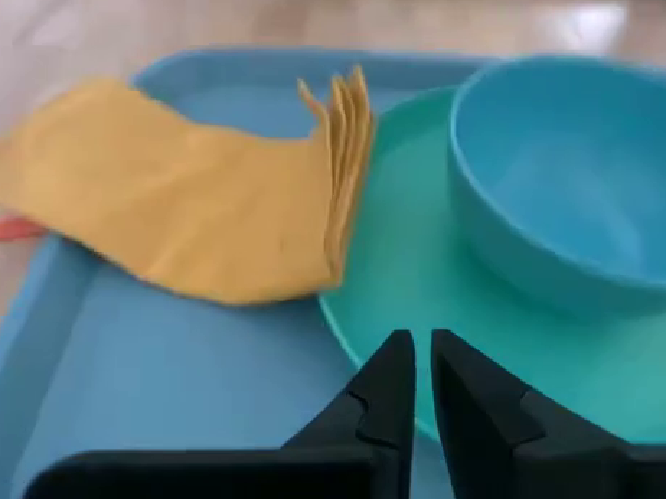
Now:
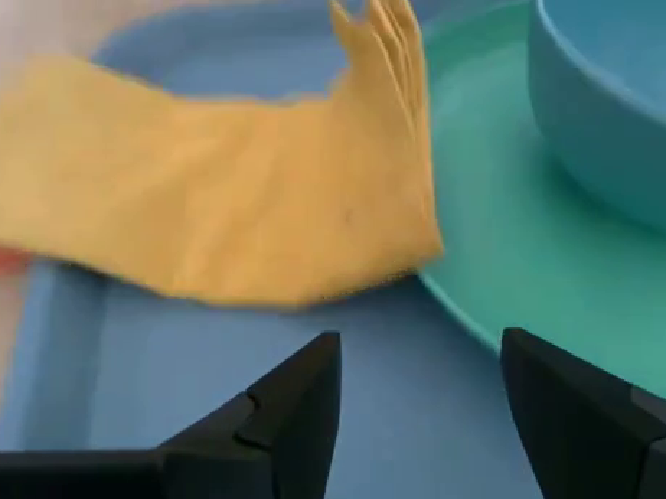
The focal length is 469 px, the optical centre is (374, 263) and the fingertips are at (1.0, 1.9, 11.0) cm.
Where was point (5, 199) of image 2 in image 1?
[37, 184]
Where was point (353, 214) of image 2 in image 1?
[286, 243]
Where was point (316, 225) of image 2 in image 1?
[263, 244]
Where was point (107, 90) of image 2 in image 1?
[134, 108]
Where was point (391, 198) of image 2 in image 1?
[308, 236]
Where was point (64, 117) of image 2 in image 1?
[95, 126]
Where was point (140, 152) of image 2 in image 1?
[150, 161]
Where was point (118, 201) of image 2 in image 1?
[124, 198]
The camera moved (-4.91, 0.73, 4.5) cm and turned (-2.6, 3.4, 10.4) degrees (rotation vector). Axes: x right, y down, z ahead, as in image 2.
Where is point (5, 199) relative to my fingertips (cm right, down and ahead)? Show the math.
Same point in image 1: (37, 184)
Lens distortion: small
Without the rotation = (37, 184) rotated by (2.6, -3.4, -10.4) degrees = (-21, 226)
Disparity in y = 226 - 199 = 27 px
Pixels from centre = 226 - 263 = -37 px
Depth = (focal length * move down - pixels from centre * move ahead) / disparity = (469 * 0.73 - (-37) * 4.5) / 27 = (342.37 - (-166.5)) / 27 = 508.87 / 27 = 18.8 cm
Right of the camera ~ -15.0 cm
Down from the camera ~ -2.6 cm
From the fingertips = (right, down, depth) - fingertips = (-15.0, -2.6, 18.8) - (1.0, 1.9, 11.0) = (-16.0, -4.5, 7.8) cm
Between the fingers? no
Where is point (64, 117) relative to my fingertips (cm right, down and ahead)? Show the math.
Same point in image 1: (95, 126)
Lens distortion: small
Without the rotation = (95, 126) rotated by (2.6, -3.4, -10.4) degrees = (29, 155)
Disparity in y = 155 - 117 = 38 px
Pixels from centre = 155 - 263 = -108 px
Depth = (focal length * move down - pixels from centre * move ahead) / disparity = (469 * 0.73 - (-108) * 4.5) / 38 = (342.37 - (-486)) / 38 = 828.37 / 38 = 21.8 cm
Right of the camera ~ -14.6 cm
Down from the camera ~ -6.9 cm
From the fingertips = (right, down, depth) - fingertips = (-14.6, -6.9, 21.8) - (1.0, 1.9, 11.0) = (-15.6, -8.8, 10.8) cm
Between the fingers? no
